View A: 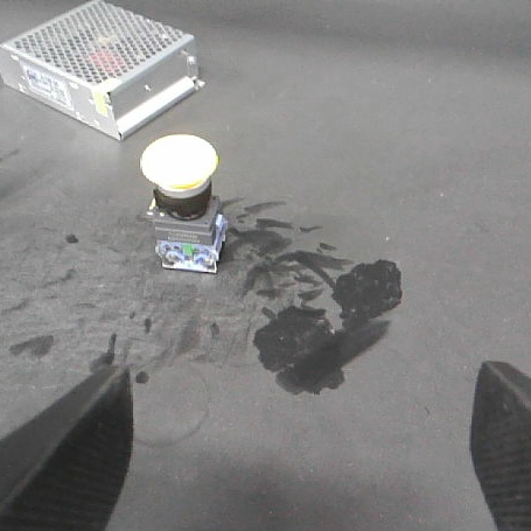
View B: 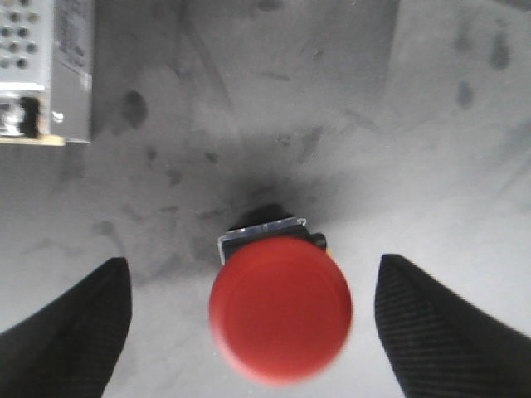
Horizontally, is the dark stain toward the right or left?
Right.
